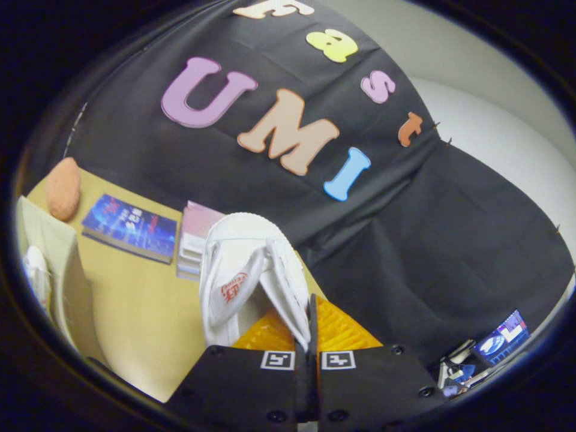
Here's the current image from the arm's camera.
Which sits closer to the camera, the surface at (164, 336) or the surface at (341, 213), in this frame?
The surface at (164, 336).
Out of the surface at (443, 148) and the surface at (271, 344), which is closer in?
The surface at (271, 344).
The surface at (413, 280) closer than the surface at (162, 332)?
Nope.
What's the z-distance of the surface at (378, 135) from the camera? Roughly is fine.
90 centimeters.
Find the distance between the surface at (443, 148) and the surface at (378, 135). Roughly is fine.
65 centimeters.
